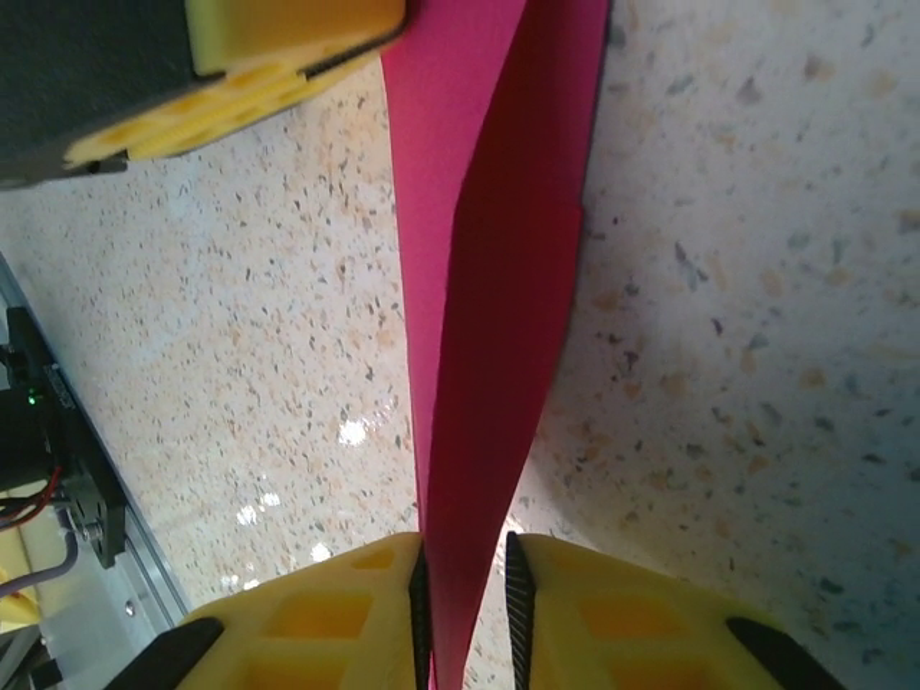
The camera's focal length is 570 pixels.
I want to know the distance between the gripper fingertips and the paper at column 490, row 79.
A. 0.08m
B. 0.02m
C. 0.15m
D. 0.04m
A.
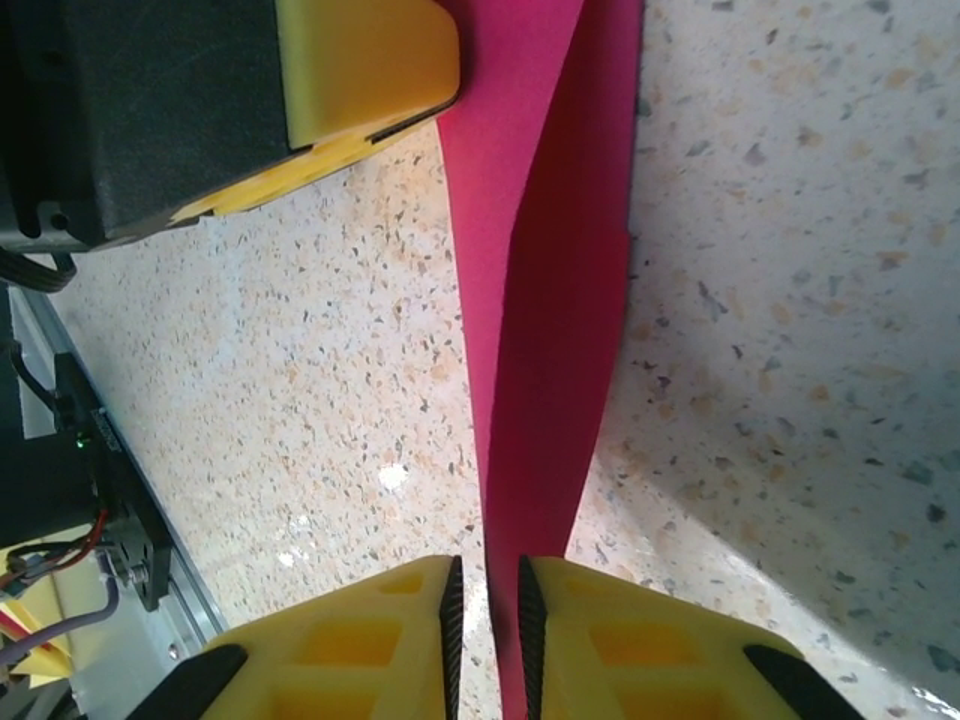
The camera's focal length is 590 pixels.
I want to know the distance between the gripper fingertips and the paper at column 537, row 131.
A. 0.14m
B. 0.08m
B.
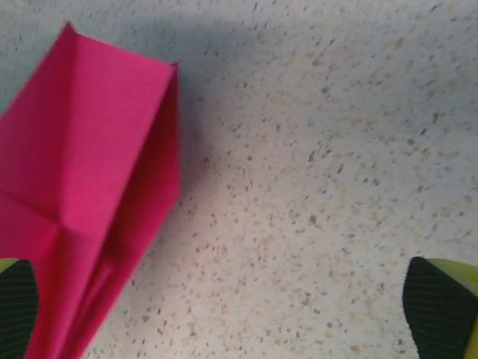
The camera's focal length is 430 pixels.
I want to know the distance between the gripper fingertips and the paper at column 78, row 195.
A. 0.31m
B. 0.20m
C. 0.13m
C.
